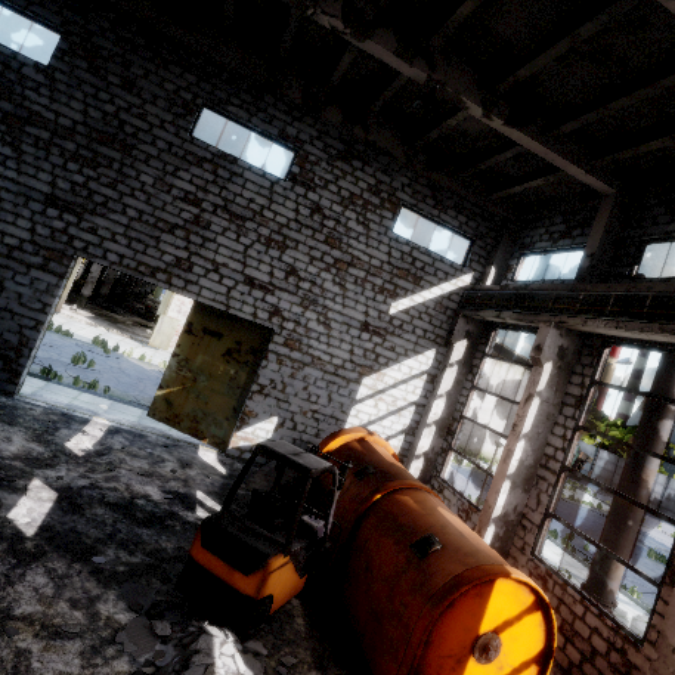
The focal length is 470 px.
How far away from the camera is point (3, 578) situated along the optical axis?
6.38 m

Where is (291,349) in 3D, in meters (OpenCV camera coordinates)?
(-1.33, 0.31, 14.17)

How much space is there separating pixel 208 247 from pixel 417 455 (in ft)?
29.4

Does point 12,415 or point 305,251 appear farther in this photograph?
point 305,251

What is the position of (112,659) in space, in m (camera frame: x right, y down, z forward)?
(-2.55, 3.66, 5.79)

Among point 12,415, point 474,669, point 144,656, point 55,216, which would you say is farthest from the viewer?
point 55,216

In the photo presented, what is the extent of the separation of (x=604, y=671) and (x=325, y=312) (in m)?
10.2

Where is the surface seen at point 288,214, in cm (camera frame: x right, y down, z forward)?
(-140, -362, 1373)

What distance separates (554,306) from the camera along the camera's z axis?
11063 millimetres

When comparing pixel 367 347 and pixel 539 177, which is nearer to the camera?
pixel 539 177

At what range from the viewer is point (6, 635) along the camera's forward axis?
554 cm

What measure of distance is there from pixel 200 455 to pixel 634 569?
10354mm

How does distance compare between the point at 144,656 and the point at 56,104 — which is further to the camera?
the point at 56,104

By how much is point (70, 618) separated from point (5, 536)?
1911 mm

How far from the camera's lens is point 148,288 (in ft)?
227

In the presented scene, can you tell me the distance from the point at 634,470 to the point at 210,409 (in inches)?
438

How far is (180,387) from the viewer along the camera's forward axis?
14782 mm

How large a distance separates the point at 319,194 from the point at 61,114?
6853 mm

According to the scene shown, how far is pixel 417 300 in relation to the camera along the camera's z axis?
592 inches

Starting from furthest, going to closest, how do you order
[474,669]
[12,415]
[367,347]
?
[367,347] > [12,415] > [474,669]

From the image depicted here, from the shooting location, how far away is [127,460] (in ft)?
36.7

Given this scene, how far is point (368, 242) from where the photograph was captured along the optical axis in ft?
47.4

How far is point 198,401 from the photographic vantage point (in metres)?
14.6
